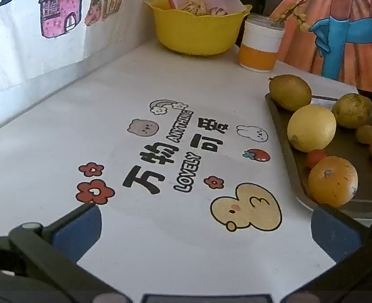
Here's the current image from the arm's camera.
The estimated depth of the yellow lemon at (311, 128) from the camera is 34.4 centimeters.
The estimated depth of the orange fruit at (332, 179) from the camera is 26.8 centimeters.
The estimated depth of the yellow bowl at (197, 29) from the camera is 57.3 centimeters.
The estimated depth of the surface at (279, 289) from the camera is 19.9 centimeters.
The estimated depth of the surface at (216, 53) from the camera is 63.3 centimeters.
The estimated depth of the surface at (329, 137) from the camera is 34.9 centimeters.
